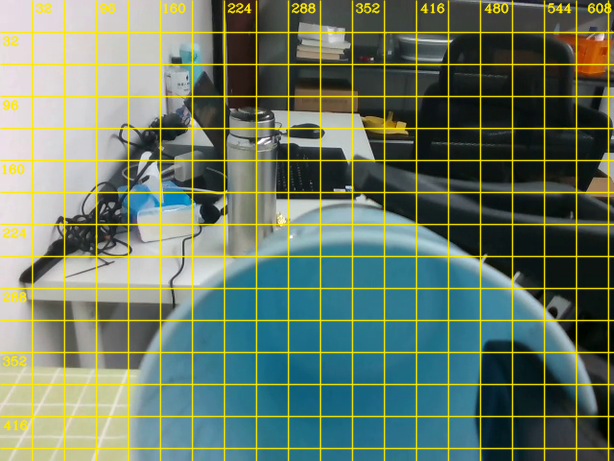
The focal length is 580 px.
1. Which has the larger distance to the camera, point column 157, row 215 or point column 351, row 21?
Point column 351, row 21
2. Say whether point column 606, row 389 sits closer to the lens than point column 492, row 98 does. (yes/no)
Yes
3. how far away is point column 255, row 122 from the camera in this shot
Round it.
About 75 cm
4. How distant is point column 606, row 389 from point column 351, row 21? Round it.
About 244 cm
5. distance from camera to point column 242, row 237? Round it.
About 82 cm
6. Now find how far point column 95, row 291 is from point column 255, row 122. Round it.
About 30 cm
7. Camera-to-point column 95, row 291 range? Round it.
About 75 cm
